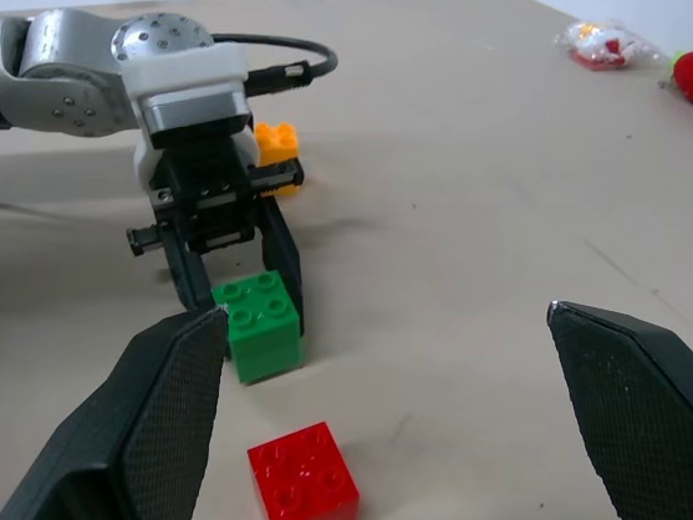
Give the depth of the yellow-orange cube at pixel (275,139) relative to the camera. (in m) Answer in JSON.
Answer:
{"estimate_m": 0.328}
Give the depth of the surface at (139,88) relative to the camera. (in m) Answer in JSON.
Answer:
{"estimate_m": 0.185}
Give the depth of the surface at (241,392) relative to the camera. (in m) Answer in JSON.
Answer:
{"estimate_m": 0.224}
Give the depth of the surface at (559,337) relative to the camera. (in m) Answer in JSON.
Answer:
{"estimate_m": 0.098}
